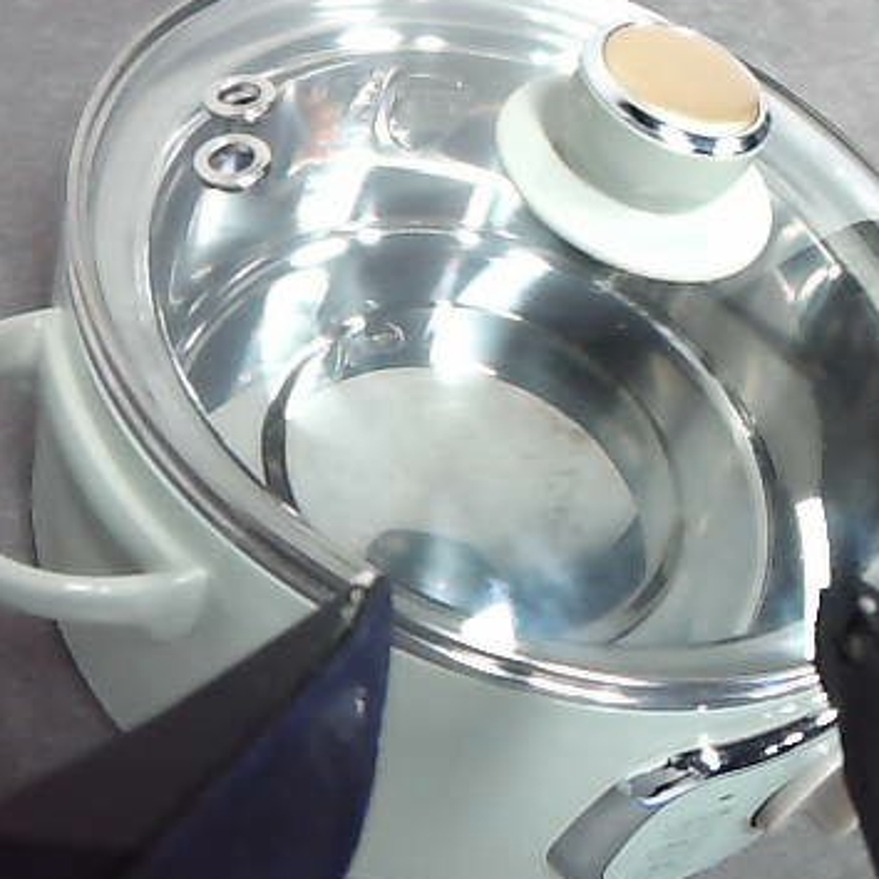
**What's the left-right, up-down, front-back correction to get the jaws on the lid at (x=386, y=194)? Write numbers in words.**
Left by seven centimetres, up by one centimetre, forward by twenty-two centimetres

